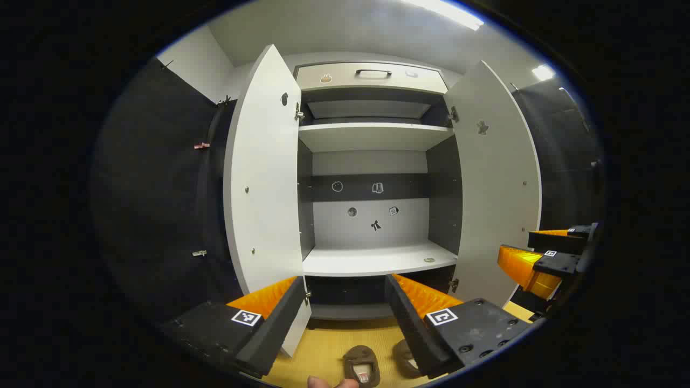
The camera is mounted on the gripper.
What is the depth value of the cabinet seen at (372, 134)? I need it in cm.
52.6

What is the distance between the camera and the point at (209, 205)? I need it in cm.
77.9

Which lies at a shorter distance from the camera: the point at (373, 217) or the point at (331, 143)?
point at (331, 143)

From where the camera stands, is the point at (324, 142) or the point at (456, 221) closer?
point at (456, 221)

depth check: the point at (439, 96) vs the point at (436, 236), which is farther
point at (436, 236)

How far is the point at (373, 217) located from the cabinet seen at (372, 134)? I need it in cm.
37.5

